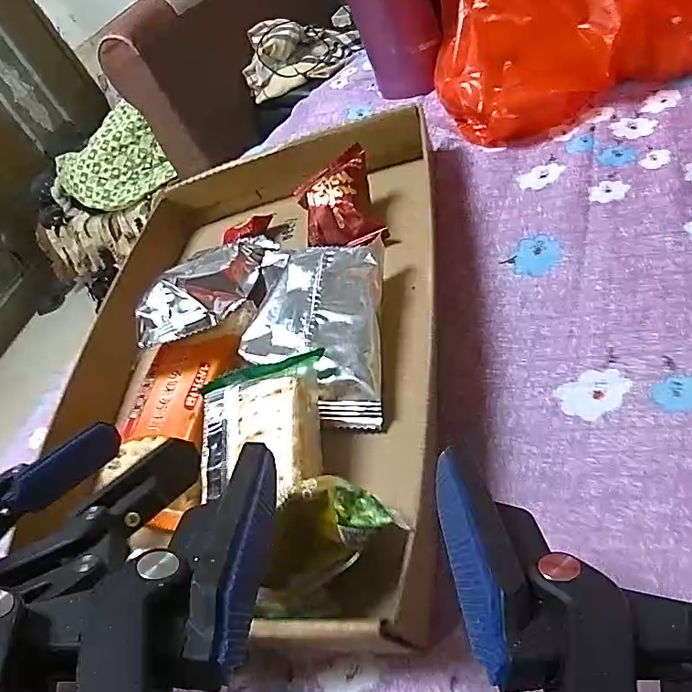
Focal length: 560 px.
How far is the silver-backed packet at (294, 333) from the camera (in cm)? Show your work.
Real size ≈ 6.2 cm
Edge pixels: (244, 333), (379, 334)
Size in the image = √((379 − 244)² + (334 − 333)²) = 135 px
Depth = focal length × real size ÷ size in the image = 560 × 6.2 ÷ 135 = 25.7 cm
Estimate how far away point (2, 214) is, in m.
2.674
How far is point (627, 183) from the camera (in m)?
0.253
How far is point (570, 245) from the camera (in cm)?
24.5
